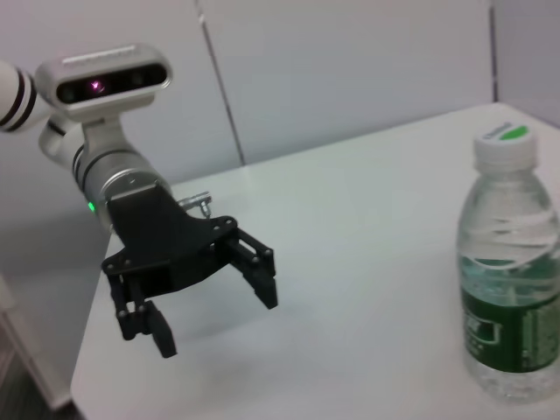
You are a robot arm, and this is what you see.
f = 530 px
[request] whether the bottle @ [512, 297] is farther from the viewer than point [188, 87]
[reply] no
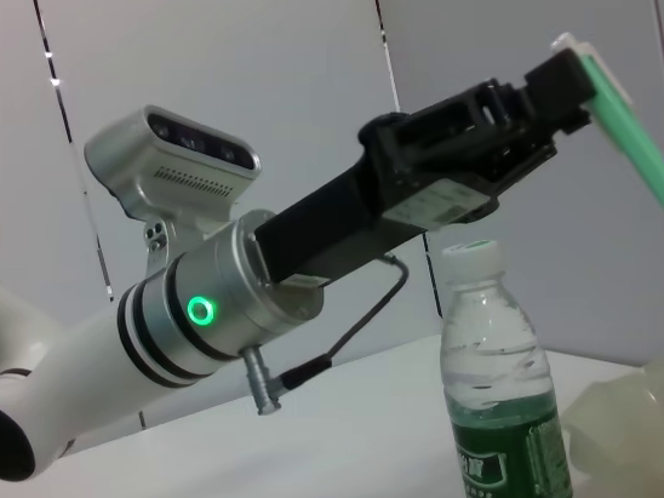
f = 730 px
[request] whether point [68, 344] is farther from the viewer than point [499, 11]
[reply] no
